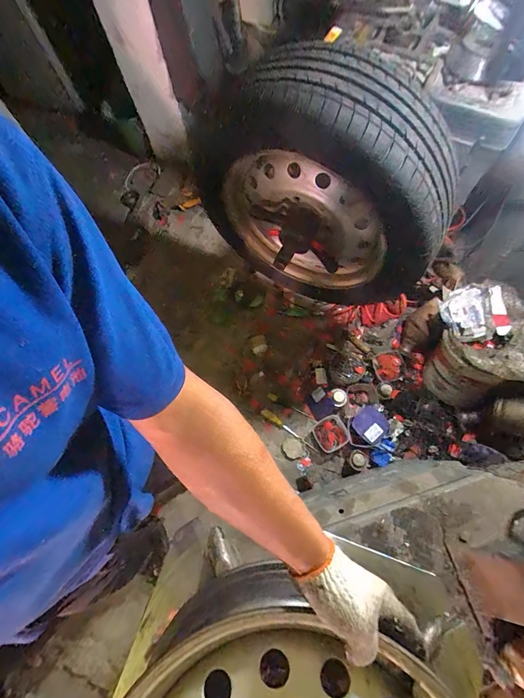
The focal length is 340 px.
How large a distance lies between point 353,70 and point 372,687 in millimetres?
876

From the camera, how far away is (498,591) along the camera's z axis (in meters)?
0.657

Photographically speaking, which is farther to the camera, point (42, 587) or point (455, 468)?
point (455, 468)

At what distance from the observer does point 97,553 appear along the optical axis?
38.5 centimetres

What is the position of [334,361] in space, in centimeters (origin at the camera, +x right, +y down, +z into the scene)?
(28.4, 5.0, 134.1)

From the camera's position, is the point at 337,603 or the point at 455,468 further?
the point at 455,468

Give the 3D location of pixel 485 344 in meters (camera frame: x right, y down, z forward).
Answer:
(0.750, -0.014, 1.143)

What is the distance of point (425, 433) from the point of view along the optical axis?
4.133 ft

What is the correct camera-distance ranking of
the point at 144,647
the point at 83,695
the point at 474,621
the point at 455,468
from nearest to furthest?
the point at 144,647 → the point at 474,621 → the point at 455,468 → the point at 83,695

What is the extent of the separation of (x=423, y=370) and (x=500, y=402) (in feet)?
0.880

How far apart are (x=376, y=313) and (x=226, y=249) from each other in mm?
720

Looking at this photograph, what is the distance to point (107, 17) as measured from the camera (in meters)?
1.166

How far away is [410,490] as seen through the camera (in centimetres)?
81.6

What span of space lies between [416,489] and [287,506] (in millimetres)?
590

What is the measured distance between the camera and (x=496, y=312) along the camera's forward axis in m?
1.133

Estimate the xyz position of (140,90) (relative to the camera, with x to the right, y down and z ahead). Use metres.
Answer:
(-0.485, -1.030, 1.359)

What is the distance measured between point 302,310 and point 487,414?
0.800 meters

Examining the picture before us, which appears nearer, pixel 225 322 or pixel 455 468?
pixel 455 468

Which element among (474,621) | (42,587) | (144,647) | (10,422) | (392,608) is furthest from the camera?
(474,621)

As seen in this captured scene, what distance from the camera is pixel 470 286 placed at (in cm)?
119.1

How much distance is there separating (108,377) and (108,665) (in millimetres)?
1378

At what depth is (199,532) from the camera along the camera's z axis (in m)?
0.587

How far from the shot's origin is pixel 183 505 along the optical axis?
3.956ft
